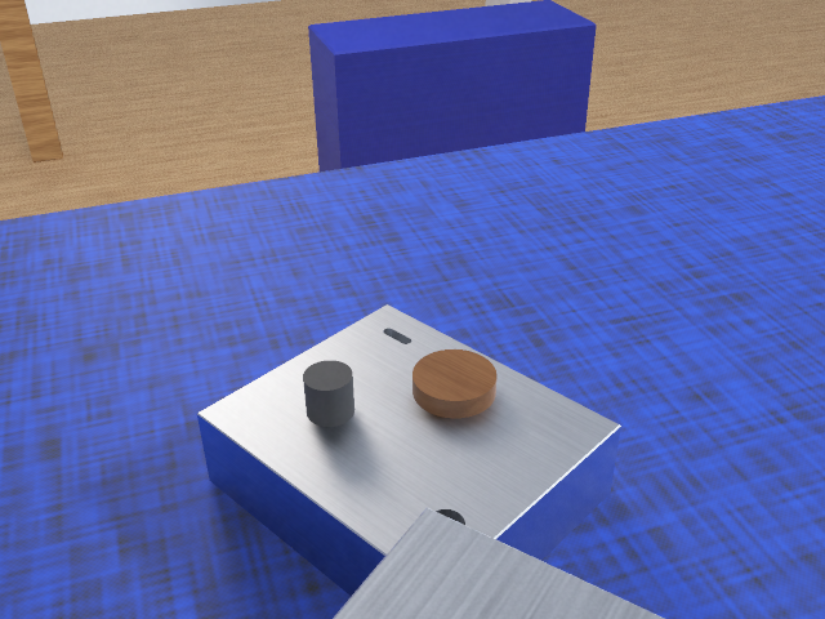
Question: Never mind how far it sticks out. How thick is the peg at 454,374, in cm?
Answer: 3.3 centimetres.

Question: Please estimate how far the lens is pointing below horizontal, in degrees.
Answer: 33 degrees.

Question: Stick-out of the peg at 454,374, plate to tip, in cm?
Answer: 0.8 centimetres.

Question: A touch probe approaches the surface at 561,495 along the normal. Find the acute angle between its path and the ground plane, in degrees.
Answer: 0 degrees.

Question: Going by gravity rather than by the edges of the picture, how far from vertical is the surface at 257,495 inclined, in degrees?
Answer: 0 degrees.

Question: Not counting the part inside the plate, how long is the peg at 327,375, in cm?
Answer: 1.8 centimetres.

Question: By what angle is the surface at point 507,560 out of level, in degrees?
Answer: 0 degrees.

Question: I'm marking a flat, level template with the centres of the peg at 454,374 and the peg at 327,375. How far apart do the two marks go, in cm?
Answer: 5.0 centimetres.

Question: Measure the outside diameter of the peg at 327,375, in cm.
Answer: 1.9 centimetres.

